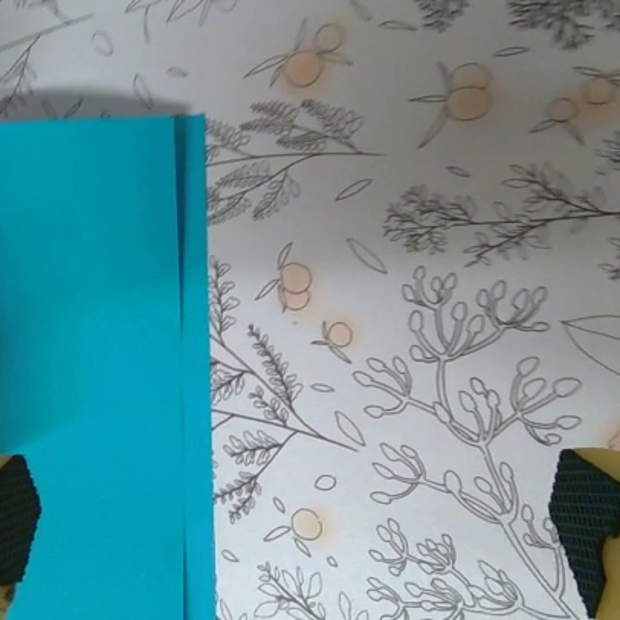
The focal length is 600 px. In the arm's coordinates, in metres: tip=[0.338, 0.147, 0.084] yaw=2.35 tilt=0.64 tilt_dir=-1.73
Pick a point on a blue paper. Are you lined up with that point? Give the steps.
Blue paper: at (75, 351)
Spot straight below the gripper: (401, 402)
Gap right in the image ≈ -0.099 m
Gap up in the image ≈ 0.012 m
Image right, in the arm's axes = (cos(yaw), sin(yaw)) = (cos(2.35), sin(2.35)) = (-0.703, 0.711)
Image up, in the arm's axes = (-sin(yaw), cos(yaw)) = (-0.711, -0.703)
Move = gap right × image right + gap up × image up = -0.099 × (-0.703, 0.711) + 0.012 × (-0.711, -0.703) = (0.061, -0.079) m
Goal = tip + move = (0.338, 0.147) + (0.061, -0.079) = (0.399, 0.068) m
Length of the move = √(0.061² + (-0.079)²) = 0.100 m
Lined up (within 0.02 m)? 0.100 ≥ 0.02, so no
